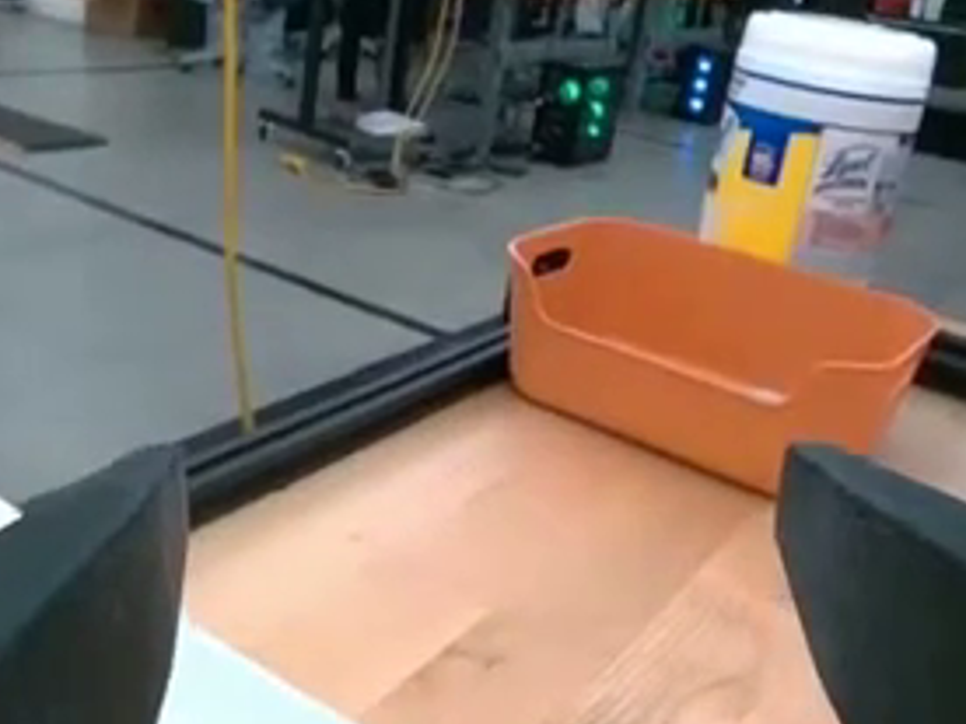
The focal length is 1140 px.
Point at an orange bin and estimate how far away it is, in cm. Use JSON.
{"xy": [708, 309], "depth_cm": 66.2}
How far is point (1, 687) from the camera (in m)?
0.067
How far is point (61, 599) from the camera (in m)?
0.075
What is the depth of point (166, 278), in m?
3.050
